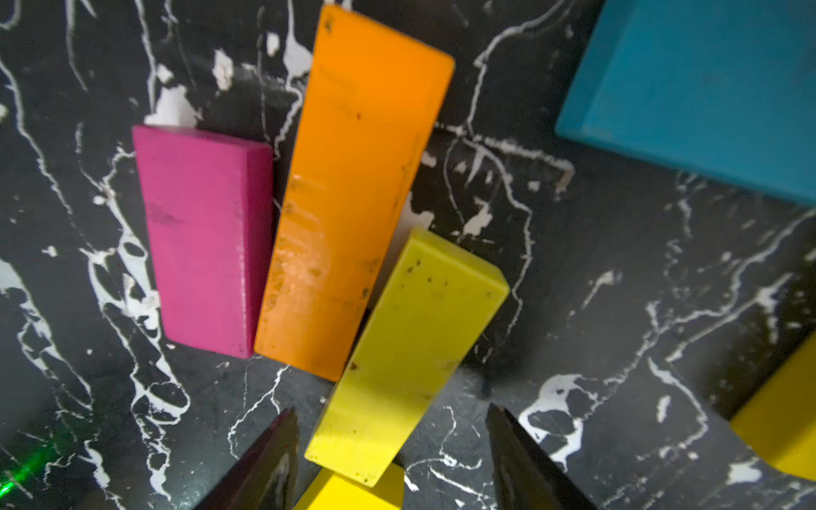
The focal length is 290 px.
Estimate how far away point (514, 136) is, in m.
0.073
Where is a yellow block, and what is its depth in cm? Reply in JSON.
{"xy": [443, 296], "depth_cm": 7.5}
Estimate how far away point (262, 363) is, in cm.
10.9
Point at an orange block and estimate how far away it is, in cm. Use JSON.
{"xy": [381, 78], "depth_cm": 6.0}
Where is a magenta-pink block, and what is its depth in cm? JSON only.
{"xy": [205, 174], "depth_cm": 7.0}
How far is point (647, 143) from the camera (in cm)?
5.8
